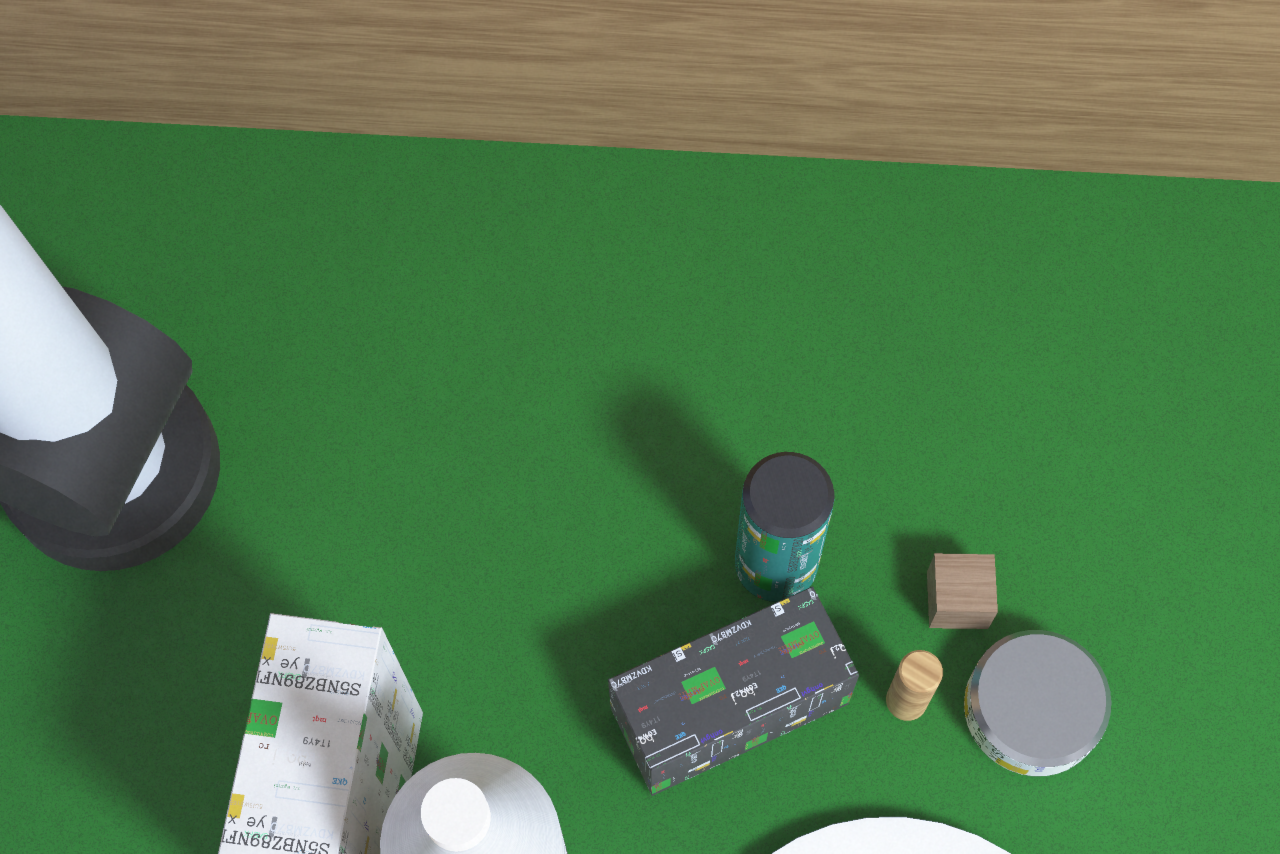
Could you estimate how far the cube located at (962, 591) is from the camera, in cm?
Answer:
118 centimeters or so.
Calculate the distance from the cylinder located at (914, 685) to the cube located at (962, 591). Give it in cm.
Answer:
They're about 9 centimeters apart.
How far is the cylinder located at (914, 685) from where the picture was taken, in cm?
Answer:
About 112 centimeters.
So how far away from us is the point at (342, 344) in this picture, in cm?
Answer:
It's roughly 129 centimeters from the lens.
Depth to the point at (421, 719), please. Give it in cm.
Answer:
Looks like 119 centimeters.
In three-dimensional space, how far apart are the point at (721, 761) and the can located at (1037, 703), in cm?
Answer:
Looks like 19 centimeters.
